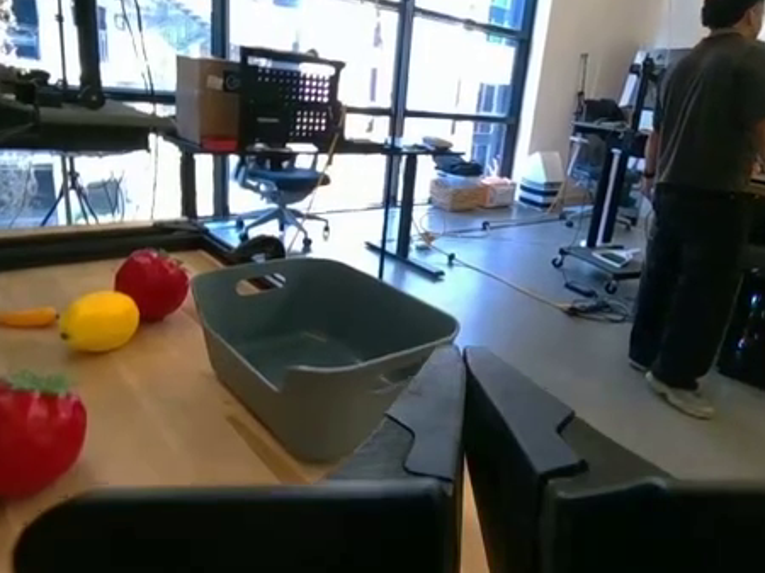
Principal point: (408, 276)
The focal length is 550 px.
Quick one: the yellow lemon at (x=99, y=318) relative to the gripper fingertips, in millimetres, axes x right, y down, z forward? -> (-276, 19, 349)
